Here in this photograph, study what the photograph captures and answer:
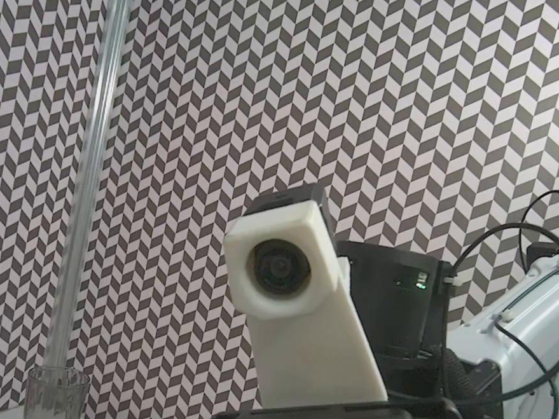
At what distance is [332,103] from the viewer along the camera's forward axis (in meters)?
0.774

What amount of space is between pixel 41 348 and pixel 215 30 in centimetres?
66.9

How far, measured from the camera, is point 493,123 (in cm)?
72.2

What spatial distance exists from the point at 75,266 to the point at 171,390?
0.997 feet

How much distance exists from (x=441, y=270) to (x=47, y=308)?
781 mm

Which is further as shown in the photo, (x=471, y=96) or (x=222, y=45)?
(x=222, y=45)

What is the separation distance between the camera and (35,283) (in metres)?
0.753

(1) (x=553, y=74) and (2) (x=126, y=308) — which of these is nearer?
(1) (x=553, y=74)

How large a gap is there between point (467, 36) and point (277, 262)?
2.318ft

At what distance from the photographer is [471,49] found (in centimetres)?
74.5

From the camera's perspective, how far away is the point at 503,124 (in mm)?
718

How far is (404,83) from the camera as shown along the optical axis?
0.756 meters

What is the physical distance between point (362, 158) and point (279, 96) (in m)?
0.177

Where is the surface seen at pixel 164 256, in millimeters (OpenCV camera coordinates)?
(-220, 88, 794)

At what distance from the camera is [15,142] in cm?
69.3

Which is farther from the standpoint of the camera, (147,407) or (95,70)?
(95,70)

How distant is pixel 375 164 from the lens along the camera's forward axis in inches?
29.34

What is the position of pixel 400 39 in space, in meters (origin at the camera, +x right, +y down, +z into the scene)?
(0.187, -0.246, 0.769)

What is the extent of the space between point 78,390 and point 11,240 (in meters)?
0.293

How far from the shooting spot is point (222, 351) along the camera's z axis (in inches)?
29.04

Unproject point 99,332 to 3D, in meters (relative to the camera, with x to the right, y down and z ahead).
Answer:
(-0.363, 0.236, 0.799)
